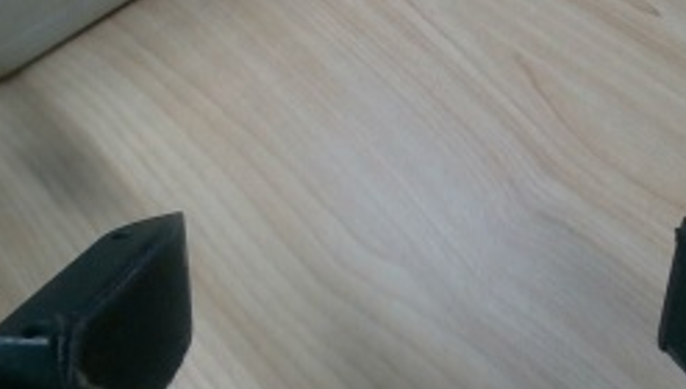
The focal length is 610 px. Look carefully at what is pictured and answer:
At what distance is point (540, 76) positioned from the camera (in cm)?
23.1

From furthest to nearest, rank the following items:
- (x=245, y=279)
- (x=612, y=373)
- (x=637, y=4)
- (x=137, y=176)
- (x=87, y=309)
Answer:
(x=637, y=4) > (x=137, y=176) > (x=245, y=279) > (x=612, y=373) > (x=87, y=309)

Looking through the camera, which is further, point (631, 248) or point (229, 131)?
point (229, 131)

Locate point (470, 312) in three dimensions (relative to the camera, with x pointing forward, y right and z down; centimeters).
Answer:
(18.6, 4.0, 3.7)

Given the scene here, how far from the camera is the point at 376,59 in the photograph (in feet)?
0.797

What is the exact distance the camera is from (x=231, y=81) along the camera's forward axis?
0.801ft

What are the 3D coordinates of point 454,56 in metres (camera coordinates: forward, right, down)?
(0.240, 0.044, -0.054)

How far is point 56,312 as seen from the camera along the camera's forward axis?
66 millimetres

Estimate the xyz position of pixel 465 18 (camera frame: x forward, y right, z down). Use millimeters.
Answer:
(250, 51, -72)

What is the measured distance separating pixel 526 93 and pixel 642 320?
0.093m

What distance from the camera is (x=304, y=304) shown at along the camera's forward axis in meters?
0.193

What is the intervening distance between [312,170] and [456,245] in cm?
5.8

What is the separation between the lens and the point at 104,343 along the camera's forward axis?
69 mm

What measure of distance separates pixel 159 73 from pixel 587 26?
174 millimetres

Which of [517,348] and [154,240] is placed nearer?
[154,240]

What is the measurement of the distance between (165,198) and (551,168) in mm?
137

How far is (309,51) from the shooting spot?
249 mm

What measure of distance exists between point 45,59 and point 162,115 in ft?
0.209

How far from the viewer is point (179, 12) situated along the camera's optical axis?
0.267m

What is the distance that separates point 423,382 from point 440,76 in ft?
0.387

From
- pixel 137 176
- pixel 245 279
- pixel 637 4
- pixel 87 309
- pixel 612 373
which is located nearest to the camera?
pixel 87 309

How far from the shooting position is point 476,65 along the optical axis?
0.236 meters

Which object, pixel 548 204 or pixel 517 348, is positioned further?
pixel 548 204
